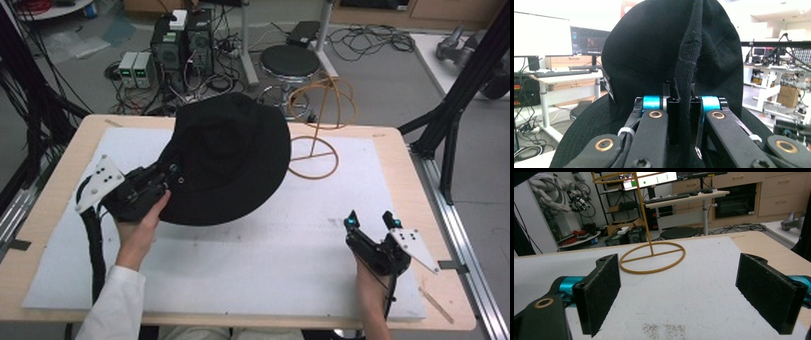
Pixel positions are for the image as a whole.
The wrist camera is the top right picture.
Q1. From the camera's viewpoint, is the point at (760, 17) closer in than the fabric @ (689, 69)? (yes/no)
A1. no

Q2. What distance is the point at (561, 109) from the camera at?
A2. 206.4 cm

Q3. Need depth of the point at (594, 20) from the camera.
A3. 282.1 cm

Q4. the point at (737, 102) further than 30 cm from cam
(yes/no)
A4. no

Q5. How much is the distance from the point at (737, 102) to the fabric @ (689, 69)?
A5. 8.1 cm

